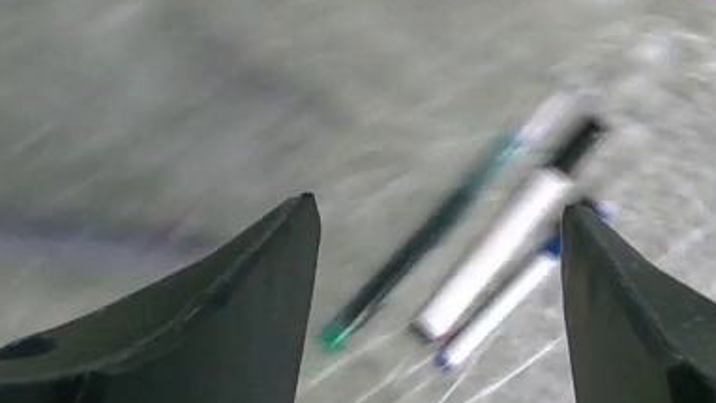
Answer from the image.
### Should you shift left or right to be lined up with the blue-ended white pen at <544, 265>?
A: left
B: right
B

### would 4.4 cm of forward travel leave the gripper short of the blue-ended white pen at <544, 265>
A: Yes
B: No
A

